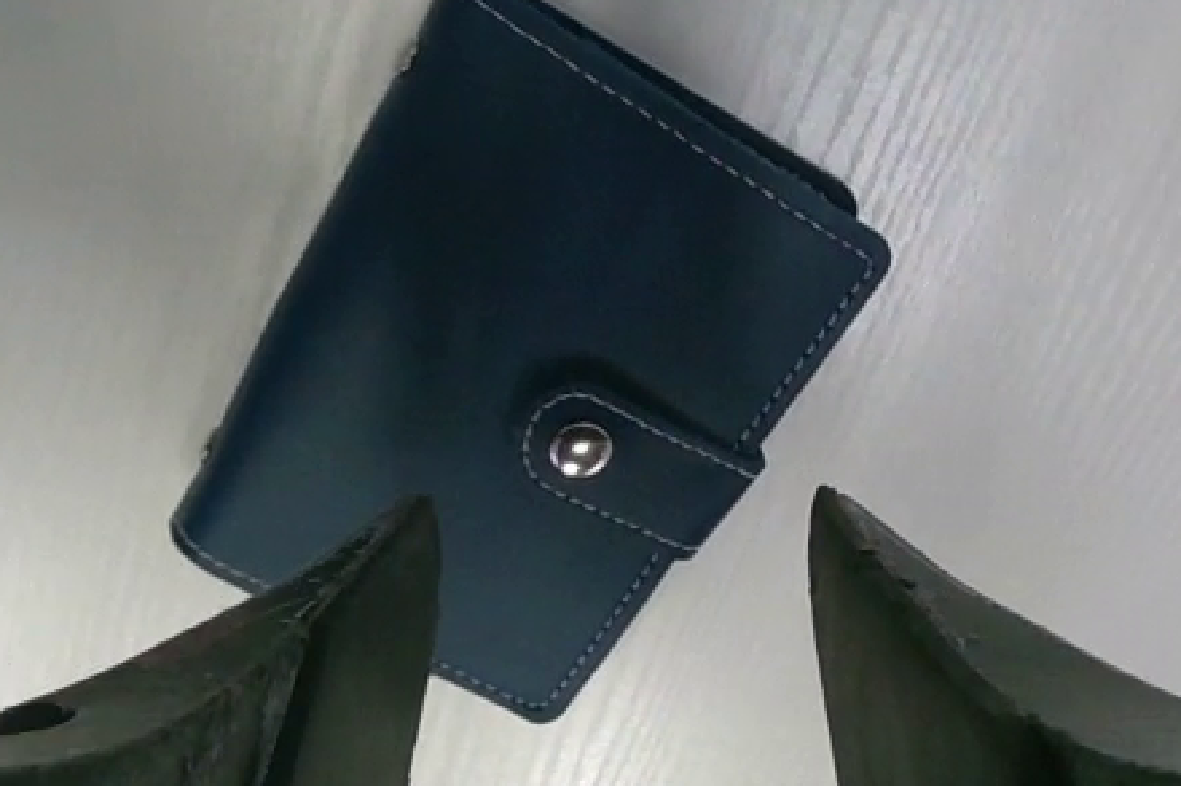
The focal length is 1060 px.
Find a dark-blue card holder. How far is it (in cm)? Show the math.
Pixel: (565, 293)
Endpoints: (306, 247), (752, 476)
Size in the image = √((752 − 306)² + (476 − 247)²) = 501 px
Real size ≈ 7.8 cm
Distance = focal length × real size ÷ size in the image = 1060 × 7.8 ÷ 501 = 16.5 cm
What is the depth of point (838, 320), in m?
0.16
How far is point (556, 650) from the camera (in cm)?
18.5
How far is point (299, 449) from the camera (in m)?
0.17
